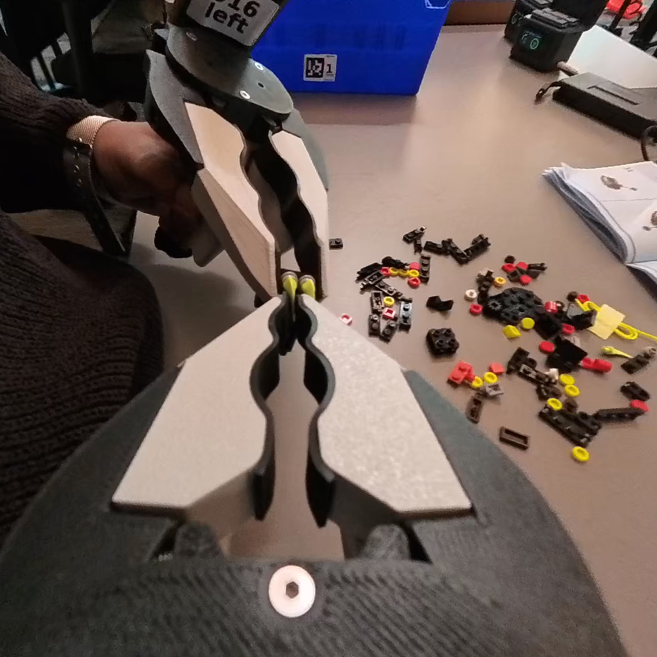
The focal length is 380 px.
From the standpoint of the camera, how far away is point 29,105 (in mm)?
223

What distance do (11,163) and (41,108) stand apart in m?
0.041

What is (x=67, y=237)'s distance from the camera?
288mm

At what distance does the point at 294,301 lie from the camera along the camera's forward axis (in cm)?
12.9

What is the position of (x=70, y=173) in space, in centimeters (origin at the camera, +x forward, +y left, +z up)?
(23.0, 16.8, 10.0)

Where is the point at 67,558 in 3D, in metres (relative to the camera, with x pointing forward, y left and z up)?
(0.053, 0.039, -0.035)

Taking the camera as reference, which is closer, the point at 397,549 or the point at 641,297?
the point at 397,549

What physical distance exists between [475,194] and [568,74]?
35.8cm

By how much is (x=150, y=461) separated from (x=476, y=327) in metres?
0.261

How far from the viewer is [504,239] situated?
1.150 ft

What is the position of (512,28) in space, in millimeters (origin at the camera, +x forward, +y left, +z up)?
(650, -294, 489)

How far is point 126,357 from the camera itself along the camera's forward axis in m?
0.181

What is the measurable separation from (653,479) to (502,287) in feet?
0.496

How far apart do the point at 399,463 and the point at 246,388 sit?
3.7 cm

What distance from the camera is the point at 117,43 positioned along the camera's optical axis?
2.723 ft

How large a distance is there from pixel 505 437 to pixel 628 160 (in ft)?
1.293

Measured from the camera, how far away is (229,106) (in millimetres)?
188

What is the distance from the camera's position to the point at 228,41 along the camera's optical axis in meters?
0.207

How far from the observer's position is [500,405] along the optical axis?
0.251 meters

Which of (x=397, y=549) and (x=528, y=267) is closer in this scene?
(x=397, y=549)
